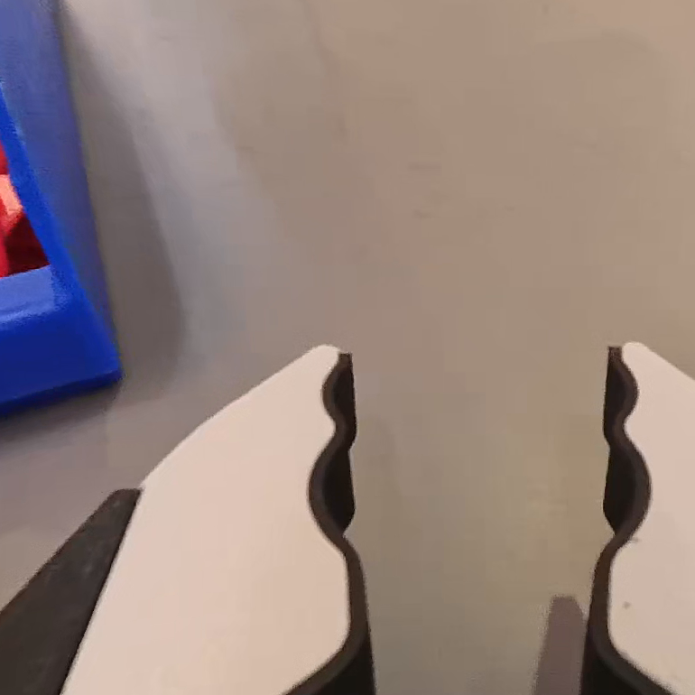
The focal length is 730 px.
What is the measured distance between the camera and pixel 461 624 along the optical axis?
165mm

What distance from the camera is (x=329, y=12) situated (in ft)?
1.148

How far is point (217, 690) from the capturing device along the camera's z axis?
0.069 metres

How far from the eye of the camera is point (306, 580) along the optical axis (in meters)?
0.079

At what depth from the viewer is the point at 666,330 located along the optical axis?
21.0 centimetres

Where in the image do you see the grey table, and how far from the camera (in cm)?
[559, 148], 27.0 cm

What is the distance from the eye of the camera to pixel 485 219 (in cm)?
25.0

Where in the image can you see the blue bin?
(14, 64)

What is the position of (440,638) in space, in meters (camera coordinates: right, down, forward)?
(0.023, 0.069, 0.163)

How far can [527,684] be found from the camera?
0.153 metres

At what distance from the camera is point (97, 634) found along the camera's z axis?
0.253ft
